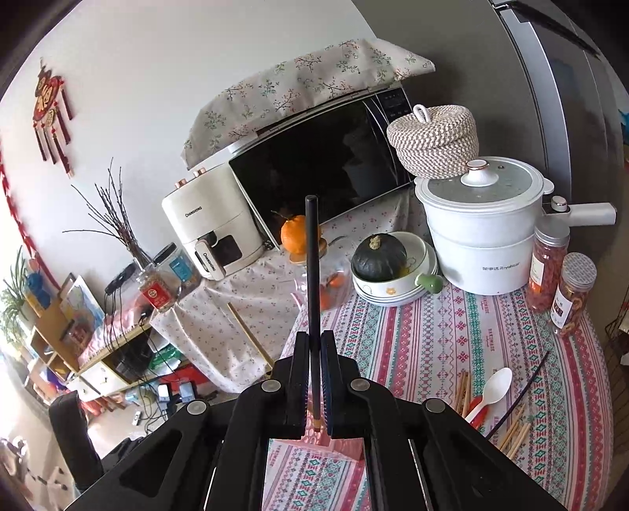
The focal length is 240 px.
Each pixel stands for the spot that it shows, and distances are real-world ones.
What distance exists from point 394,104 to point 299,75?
0.223m

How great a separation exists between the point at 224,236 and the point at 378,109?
491 mm

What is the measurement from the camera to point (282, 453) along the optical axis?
0.967 ft

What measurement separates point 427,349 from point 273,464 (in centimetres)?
29.8

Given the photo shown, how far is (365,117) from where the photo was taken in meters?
0.448

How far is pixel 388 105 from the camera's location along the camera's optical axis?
0.432 m

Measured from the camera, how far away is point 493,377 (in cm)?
23.9

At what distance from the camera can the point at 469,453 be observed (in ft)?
0.150

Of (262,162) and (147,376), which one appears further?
(147,376)

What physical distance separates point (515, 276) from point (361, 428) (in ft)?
1.224

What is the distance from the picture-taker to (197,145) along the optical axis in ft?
1.256

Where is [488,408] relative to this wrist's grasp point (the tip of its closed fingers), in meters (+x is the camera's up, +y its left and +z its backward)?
(-0.133, -0.218, -0.087)

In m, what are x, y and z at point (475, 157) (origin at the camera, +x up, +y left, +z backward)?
(0.201, -0.270, -0.307)

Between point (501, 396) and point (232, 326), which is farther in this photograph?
point (232, 326)

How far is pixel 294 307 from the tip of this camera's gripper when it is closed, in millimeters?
609

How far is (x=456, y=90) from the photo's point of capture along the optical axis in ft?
1.360

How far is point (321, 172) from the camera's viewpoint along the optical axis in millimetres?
508

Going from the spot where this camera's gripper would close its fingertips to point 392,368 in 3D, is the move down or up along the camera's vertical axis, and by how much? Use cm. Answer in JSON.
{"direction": "down", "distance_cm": 10.5}

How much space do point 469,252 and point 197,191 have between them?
0.598m

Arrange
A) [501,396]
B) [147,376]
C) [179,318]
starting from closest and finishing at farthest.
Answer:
[501,396] → [179,318] → [147,376]

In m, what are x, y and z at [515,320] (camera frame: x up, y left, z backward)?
(-0.069, -0.312, -0.280)

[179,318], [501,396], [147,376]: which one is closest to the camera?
[501,396]

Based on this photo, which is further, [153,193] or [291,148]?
[153,193]

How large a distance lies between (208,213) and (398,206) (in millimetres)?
495

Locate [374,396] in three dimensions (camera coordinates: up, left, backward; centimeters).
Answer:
(-4.1, -2.0, -7.4)

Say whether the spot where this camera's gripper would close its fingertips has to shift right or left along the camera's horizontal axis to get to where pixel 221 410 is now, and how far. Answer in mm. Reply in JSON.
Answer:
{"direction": "left", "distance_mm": 33}

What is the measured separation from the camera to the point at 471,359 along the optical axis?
282mm
